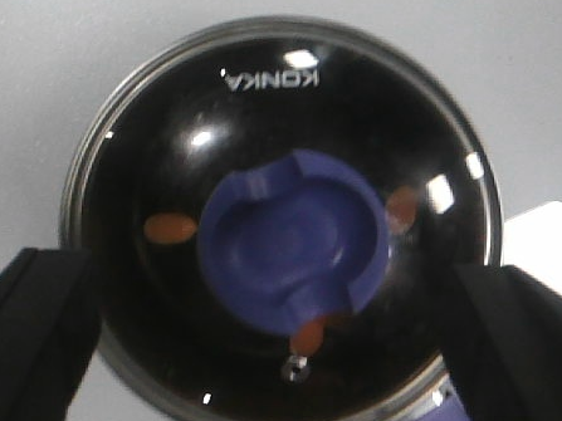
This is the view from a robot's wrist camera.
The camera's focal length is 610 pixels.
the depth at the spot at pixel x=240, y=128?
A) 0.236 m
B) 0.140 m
A
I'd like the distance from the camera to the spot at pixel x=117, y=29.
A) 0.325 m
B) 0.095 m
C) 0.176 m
A
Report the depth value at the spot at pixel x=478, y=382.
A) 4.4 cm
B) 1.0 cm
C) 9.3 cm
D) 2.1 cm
C
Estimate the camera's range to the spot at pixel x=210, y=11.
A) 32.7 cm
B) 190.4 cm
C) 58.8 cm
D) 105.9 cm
A
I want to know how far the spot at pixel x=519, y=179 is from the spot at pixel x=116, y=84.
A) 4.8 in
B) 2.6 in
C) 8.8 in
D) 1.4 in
C
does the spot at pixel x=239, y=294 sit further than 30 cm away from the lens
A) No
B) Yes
A
